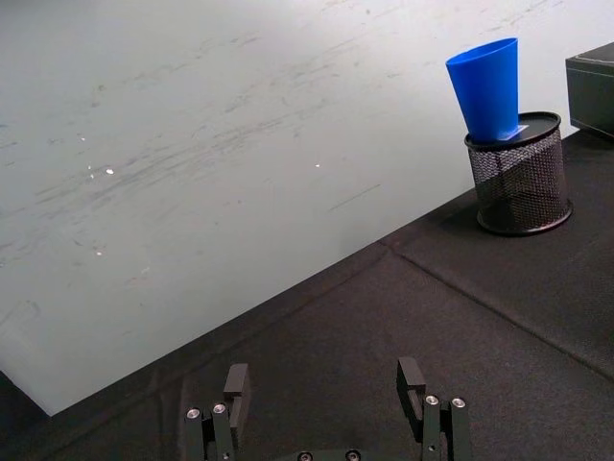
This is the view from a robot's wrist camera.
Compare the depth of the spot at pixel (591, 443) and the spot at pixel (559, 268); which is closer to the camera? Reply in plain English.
Checking the spot at pixel (591, 443) against the spot at pixel (559, 268), the one with less depth is the spot at pixel (591, 443).
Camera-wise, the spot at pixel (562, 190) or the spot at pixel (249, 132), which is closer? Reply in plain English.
Of the spot at pixel (249, 132) and the spot at pixel (562, 190), the one nearer the lens is the spot at pixel (562, 190).
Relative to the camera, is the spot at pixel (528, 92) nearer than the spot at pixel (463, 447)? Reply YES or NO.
NO
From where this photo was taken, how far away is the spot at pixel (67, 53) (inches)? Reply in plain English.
The spot at pixel (67, 53) has a depth from the camera of 21.1 inches.
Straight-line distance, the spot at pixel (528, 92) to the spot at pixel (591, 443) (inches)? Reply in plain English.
The spot at pixel (591, 443) lies at a distance from the spot at pixel (528, 92) of about 30.5 inches.
